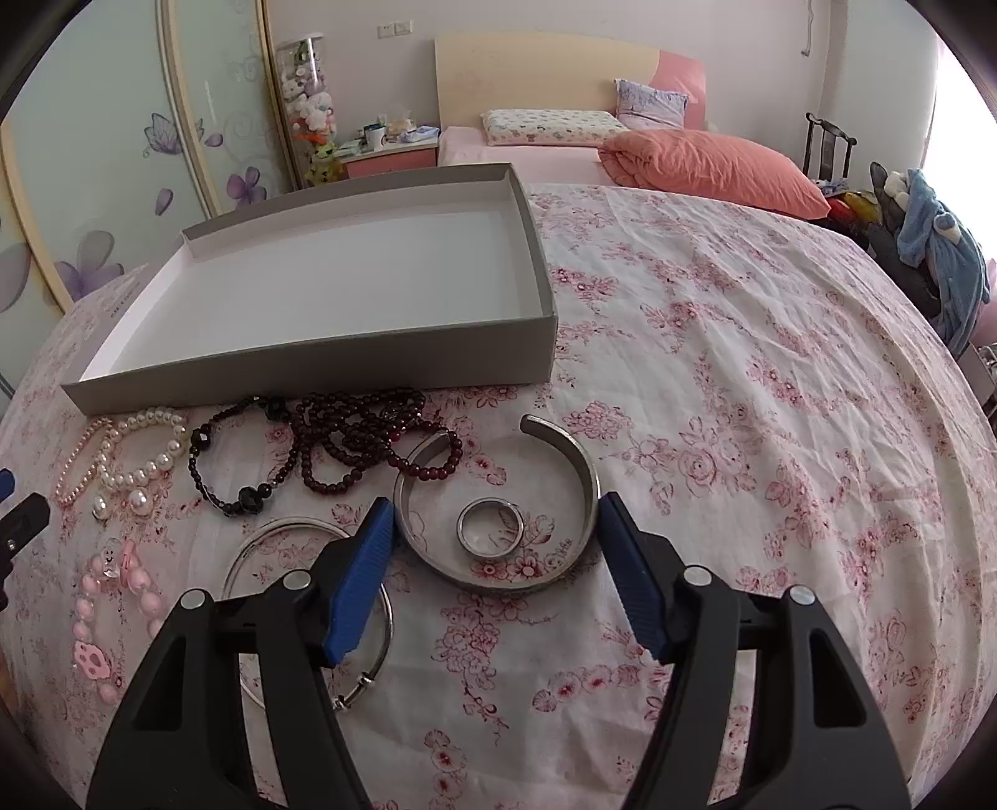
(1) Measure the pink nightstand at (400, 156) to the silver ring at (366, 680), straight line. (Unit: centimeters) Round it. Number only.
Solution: 189
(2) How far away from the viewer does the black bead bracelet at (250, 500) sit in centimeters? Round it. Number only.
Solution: 12
